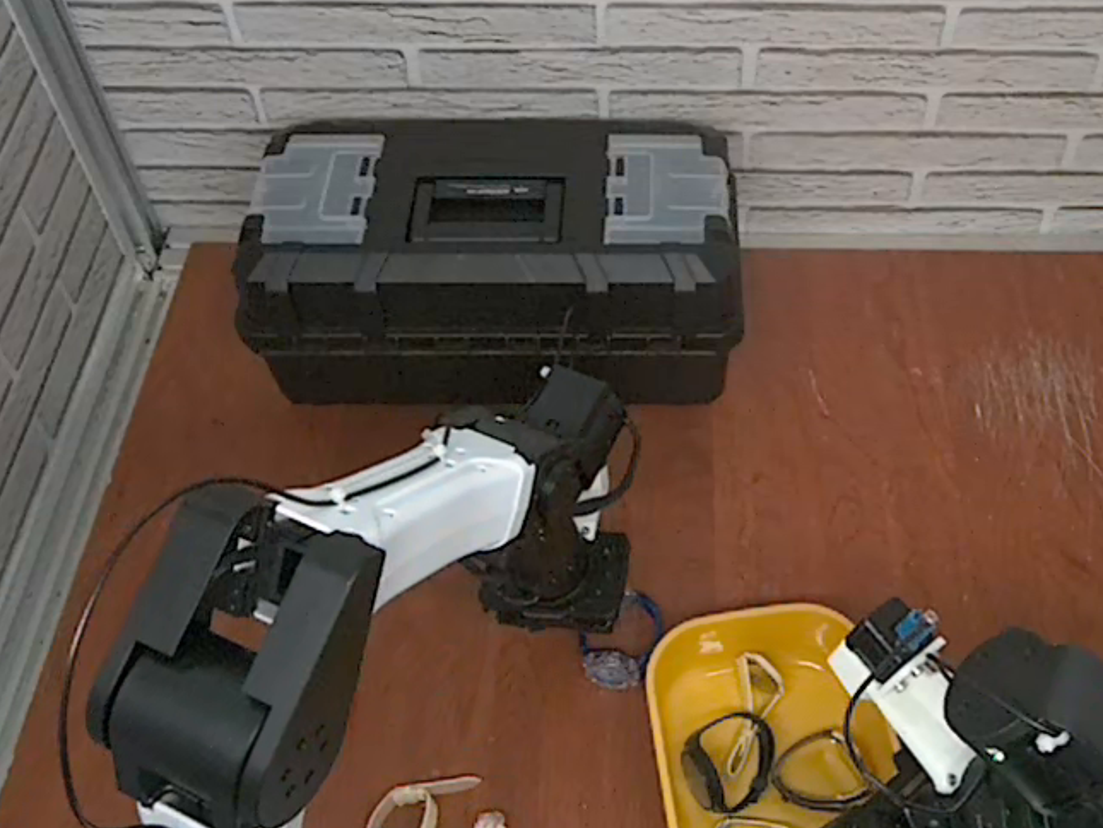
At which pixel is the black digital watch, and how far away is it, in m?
(725, 758), 0.886 m
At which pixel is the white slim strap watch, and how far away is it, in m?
(763, 686), 0.911 m
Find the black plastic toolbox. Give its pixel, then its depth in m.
(377, 262), 0.977 m
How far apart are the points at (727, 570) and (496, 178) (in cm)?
37.6
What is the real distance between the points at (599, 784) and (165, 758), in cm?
43.3
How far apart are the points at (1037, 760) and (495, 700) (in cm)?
51.1
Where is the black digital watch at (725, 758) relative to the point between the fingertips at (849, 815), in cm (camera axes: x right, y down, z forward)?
-6.3, 2.5, 18.1
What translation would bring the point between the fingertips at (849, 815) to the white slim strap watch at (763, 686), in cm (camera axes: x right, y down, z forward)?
-3.4, -2.0, 20.5
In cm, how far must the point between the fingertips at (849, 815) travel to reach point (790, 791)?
18.2
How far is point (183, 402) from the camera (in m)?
1.110
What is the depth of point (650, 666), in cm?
88.1
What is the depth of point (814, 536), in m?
1.028
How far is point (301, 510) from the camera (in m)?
0.564
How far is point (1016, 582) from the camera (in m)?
1.001
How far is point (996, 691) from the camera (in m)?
0.538
